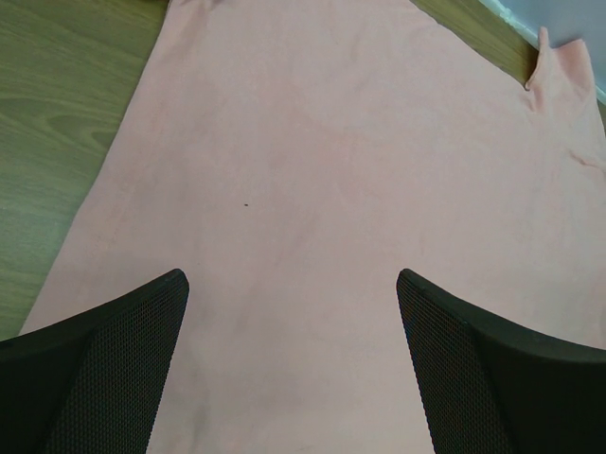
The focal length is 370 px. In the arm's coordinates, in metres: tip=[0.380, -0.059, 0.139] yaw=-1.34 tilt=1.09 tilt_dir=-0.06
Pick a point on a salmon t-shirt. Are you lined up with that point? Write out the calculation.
Salmon t-shirt: at (308, 150)
Going straight down, the gripper lands at: (211, 281)
Offset right in the image ≈ 0.074 m
Offset up in the image ≈ 0.105 m
Image right, in the arm's axes = (cos(yaw), sin(yaw)) = (cos(-1.34), sin(-1.34)) = (0.229, -0.973)
Image up, in the arm's axes = (-sin(yaw), cos(yaw)) = (0.973, 0.229)
Move = offset right * image right + offset up * image up = 0.074 * (0.229, -0.973) + 0.105 * (0.973, 0.229) = (0.119, -0.048) m
Goal = tip + move = (0.380, -0.059) + (0.119, -0.048) = (0.499, -0.107) m
Distance to move = sqrt(0.119^2 + (-0.048)^2) = 0.128 m
Lined up (within 0.02 m)? 0.128 >= 0.02, so no
